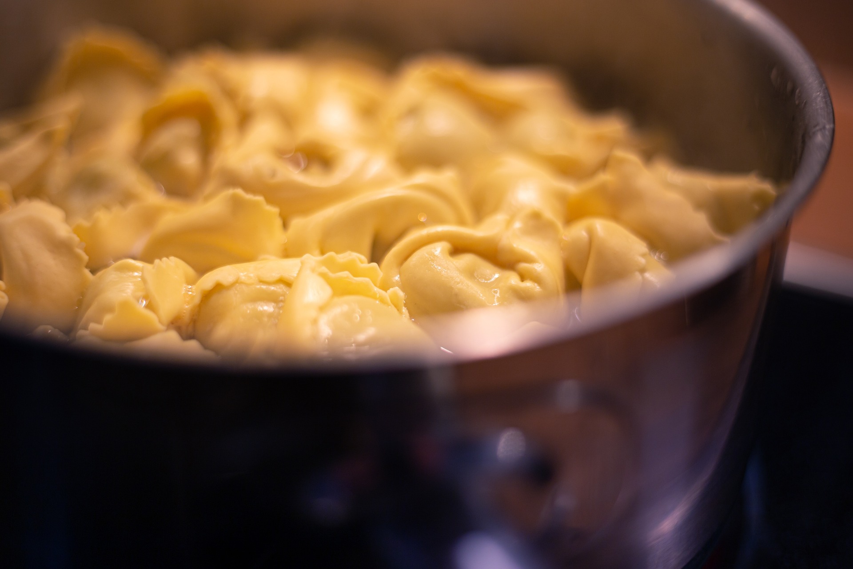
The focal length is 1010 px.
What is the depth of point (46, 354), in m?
0.148
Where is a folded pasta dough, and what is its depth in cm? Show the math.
Pixel: (302, 309)
Opposite edges: (196, 307), (406, 312)
Size in the image = sqrt((406 - 196)**2 + (312 - 307)**2) = 210 px
Physical size ~ 3.9 cm
Depth = focal length * physical size / size in the image = 1010 * 3.9 / 210 = 18.8 cm
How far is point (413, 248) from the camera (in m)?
0.211
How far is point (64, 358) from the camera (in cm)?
14.8
